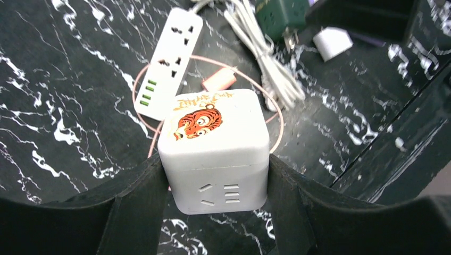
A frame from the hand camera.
A laser rangefinder at the camera fires one pulse that strikes both the white power strip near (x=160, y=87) and the white cube adapter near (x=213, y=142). Does the reflection off the white power strip come back later?
A: yes
B: no
Answer:
A
For an observer way out past the white cube adapter and the white power strip, facing the camera, which would be the background object, the white cube adapter or the white power strip?
A: the white cube adapter
B: the white power strip
Answer:
A
